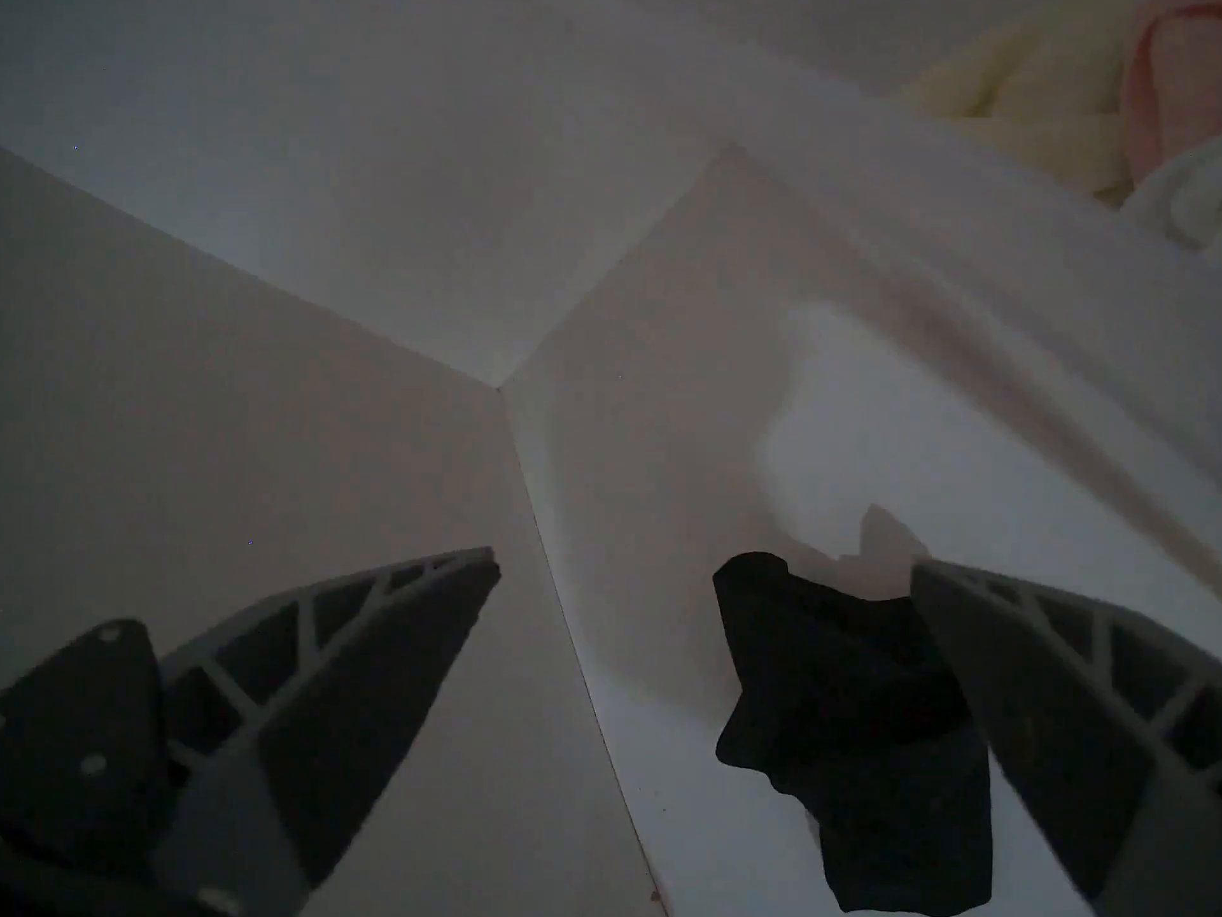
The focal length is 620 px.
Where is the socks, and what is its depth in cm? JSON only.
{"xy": [854, 731], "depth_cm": 23.2}
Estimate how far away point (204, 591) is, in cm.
22.5
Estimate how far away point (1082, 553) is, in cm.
22.9
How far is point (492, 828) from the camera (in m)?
0.25
